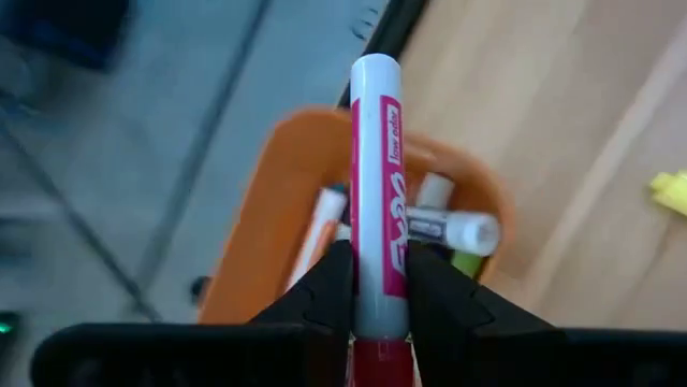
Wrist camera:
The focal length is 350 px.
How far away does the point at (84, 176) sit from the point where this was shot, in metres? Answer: 2.085
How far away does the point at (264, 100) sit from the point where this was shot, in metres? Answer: 1.431
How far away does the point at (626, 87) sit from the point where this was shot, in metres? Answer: 0.190
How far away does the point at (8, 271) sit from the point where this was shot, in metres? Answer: 2.379
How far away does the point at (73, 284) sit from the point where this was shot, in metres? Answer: 1.974
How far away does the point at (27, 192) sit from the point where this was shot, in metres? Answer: 2.416
